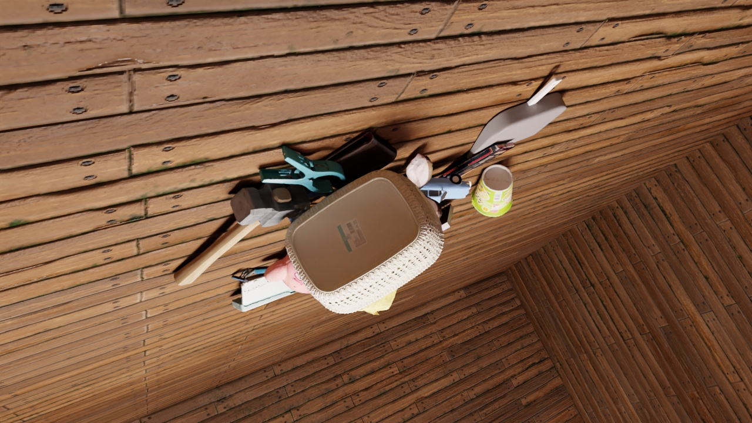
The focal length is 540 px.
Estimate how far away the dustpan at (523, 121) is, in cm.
98.8
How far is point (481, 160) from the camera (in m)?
1.083
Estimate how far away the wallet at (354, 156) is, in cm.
84.1
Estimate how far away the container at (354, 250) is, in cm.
84.6
